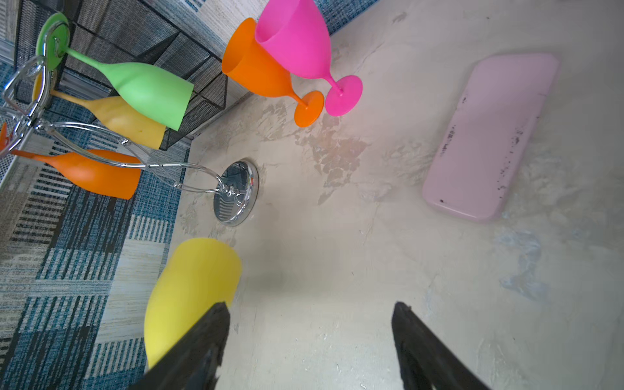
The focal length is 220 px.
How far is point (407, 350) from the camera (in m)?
0.08
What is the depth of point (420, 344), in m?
0.07
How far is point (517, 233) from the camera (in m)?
0.21
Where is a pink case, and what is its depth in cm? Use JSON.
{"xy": [489, 135], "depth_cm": 22.1}
